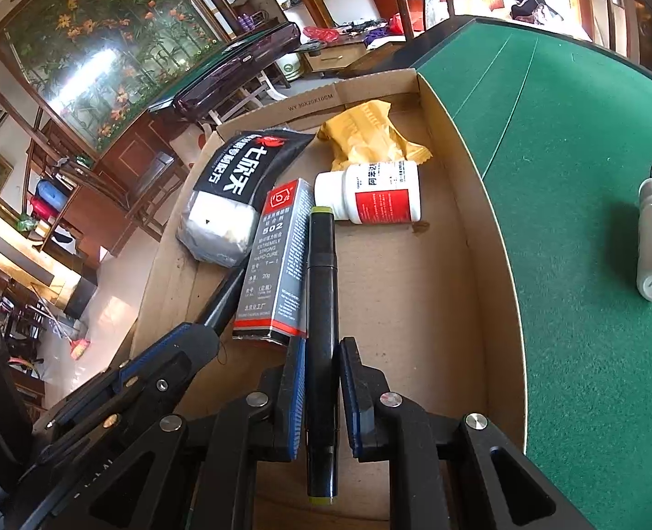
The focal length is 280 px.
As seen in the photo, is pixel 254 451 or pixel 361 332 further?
pixel 361 332

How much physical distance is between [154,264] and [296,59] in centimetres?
288.6

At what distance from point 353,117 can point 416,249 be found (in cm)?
10.7

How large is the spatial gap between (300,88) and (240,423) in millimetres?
2740

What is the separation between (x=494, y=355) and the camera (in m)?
0.099

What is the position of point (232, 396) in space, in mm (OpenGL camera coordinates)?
(-53, -75, -142)

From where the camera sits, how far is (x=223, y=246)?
16.8cm

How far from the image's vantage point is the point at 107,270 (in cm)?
215.1

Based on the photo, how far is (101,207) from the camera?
190.0 centimetres

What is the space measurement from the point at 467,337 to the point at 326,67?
2.637m

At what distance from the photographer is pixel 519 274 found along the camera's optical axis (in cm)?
12.4

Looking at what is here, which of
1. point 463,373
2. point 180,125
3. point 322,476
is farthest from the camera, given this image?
point 180,125

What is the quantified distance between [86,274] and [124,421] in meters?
3.015

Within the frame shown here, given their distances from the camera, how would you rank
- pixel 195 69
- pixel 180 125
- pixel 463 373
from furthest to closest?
pixel 180 125
pixel 195 69
pixel 463 373

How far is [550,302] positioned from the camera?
0.359ft

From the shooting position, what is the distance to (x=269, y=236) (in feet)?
0.480

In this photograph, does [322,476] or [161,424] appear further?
[322,476]

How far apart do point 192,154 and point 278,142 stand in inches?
88.87

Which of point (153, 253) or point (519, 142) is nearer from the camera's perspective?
point (519, 142)

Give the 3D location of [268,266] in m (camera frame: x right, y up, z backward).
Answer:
(-0.028, -0.001, -0.136)

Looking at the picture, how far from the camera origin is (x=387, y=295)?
0.460ft

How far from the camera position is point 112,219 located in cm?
203.0

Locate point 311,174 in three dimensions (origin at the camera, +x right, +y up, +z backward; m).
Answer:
(-0.010, 0.068, -0.203)
